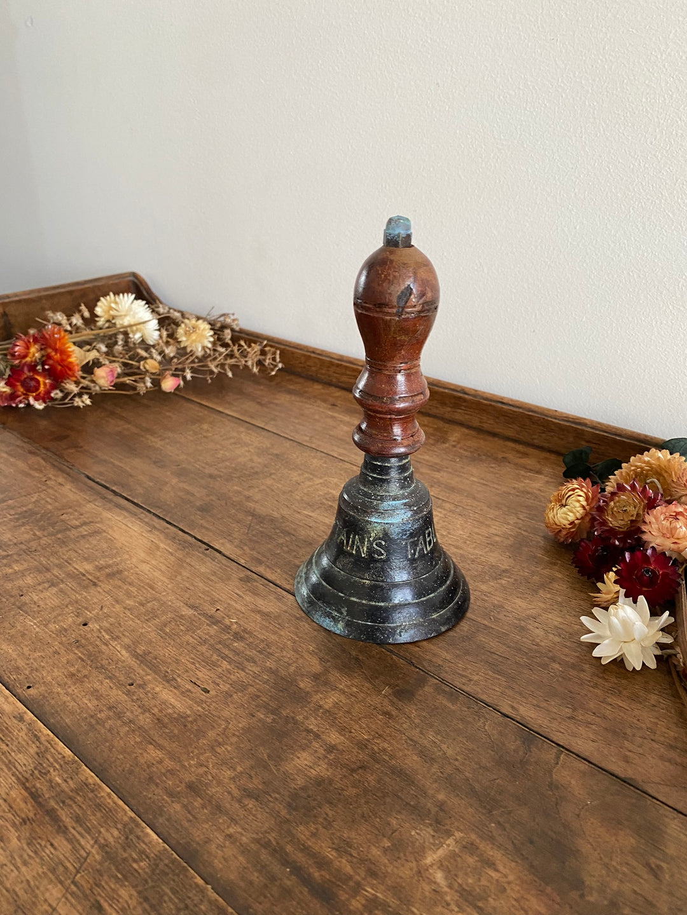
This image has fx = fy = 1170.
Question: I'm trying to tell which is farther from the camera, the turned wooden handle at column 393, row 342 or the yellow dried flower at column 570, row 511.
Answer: yellow dried flower

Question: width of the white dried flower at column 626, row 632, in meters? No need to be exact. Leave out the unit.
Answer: 0.04

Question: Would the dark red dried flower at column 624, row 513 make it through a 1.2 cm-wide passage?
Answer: no

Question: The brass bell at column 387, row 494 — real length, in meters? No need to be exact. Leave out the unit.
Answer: 0.17

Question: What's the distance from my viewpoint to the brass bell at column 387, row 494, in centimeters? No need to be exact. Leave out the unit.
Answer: 46

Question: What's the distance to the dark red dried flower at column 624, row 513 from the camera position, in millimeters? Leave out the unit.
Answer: 492

